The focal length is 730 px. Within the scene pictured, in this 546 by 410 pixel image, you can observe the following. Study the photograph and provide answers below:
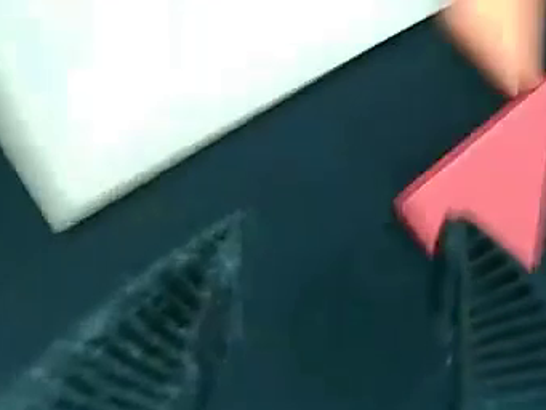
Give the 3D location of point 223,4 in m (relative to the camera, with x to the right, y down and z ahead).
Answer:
(-0.014, -0.055, 0.197)

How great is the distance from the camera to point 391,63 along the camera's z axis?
214 mm

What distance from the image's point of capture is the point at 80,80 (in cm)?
19.1

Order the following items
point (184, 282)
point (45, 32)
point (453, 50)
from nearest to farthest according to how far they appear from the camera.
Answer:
point (184, 282), point (45, 32), point (453, 50)

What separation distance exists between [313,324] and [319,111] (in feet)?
0.209

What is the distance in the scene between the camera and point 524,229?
235mm

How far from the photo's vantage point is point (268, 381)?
0.723 feet

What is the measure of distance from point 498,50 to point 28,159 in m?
0.143

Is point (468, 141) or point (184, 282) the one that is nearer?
point (184, 282)

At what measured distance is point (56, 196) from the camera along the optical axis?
19.5 cm

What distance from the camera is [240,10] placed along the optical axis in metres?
0.199

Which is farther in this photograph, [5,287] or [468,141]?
[468,141]

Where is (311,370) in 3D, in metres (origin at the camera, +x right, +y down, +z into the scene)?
(0.012, 0.049, 0.224)

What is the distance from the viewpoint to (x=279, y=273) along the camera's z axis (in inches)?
8.49

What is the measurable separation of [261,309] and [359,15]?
3.55 inches

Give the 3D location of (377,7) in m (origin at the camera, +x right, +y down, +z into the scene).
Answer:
(0.030, -0.057, 0.206)

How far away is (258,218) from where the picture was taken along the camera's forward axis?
21.1cm

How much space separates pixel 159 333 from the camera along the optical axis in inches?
4.03

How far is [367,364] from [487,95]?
92 millimetres

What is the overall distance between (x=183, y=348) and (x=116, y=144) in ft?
0.345

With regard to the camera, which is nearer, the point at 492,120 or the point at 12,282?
the point at 12,282

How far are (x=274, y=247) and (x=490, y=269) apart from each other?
10.8 cm

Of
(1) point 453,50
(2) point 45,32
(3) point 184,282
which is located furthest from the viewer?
(1) point 453,50
